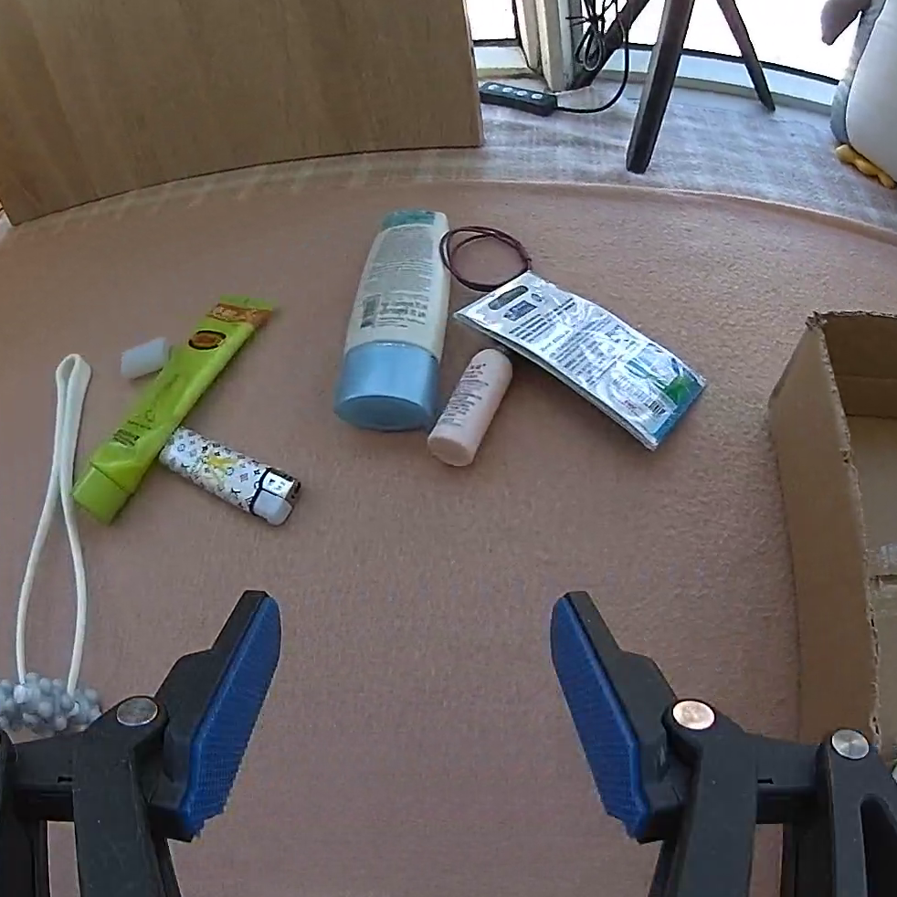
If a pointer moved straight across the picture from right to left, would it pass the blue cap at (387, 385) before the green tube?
yes
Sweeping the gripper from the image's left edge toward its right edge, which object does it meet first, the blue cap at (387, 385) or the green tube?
the green tube
